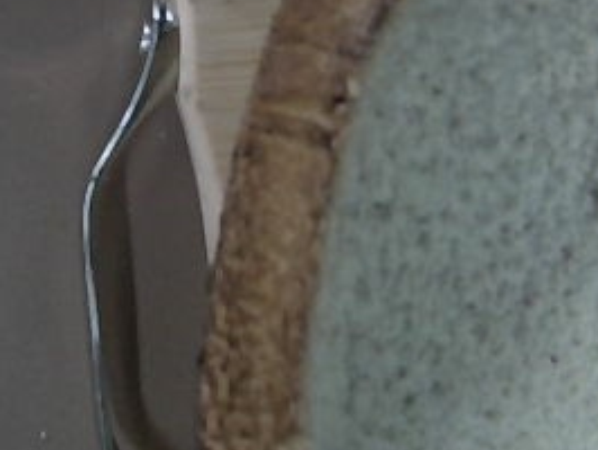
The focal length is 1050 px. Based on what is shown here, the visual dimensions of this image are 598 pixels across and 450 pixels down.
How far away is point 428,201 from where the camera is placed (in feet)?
0.525

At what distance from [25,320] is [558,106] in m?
0.105

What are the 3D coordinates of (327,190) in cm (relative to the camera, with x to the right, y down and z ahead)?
(0.4, -0.5, 14.2)

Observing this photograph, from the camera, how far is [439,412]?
0.174 m

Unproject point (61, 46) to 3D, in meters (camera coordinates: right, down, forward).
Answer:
(-0.042, -0.032, 0.183)

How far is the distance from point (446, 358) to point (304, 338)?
4.0 cm

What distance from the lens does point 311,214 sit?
0.141m

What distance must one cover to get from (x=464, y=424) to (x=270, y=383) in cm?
4.9

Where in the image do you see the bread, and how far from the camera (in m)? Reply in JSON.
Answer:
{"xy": [574, 187], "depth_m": 0.172}

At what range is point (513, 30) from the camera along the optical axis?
0.157m

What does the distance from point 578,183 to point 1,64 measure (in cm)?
10.0

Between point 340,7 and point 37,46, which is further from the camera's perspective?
point 37,46

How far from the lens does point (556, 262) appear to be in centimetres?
17.6

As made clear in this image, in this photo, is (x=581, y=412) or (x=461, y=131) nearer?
(x=461, y=131)

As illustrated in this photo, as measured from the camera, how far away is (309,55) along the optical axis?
5.74 inches

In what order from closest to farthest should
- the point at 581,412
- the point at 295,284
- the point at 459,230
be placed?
the point at 295,284 → the point at 459,230 → the point at 581,412

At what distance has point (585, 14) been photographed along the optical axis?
16.1cm

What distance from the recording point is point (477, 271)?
0.555 ft
